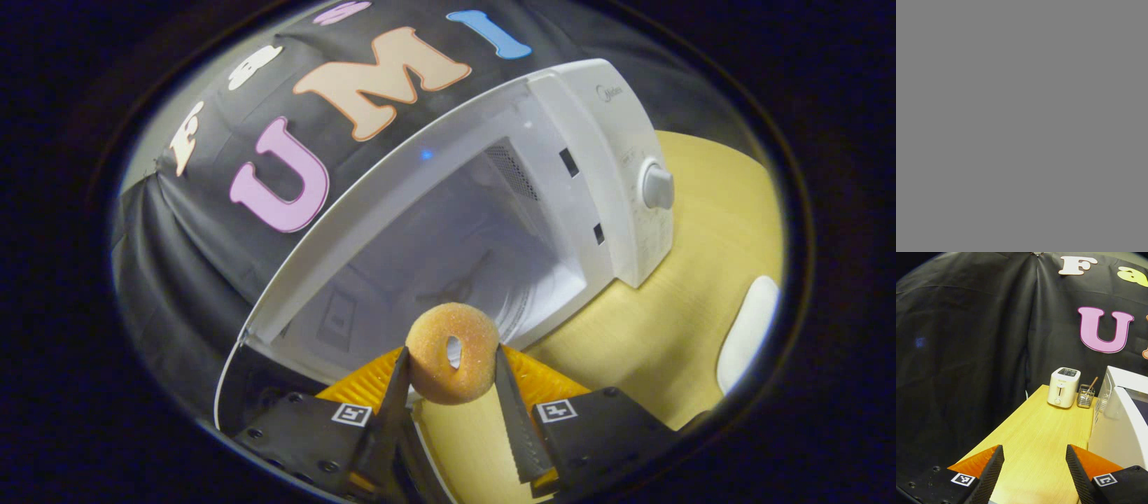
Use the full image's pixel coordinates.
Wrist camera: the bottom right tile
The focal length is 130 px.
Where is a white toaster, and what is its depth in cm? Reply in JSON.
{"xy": [1063, 381], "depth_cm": 53.7}
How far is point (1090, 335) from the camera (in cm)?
64.3
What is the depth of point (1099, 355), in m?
0.66
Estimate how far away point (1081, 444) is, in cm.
39.2
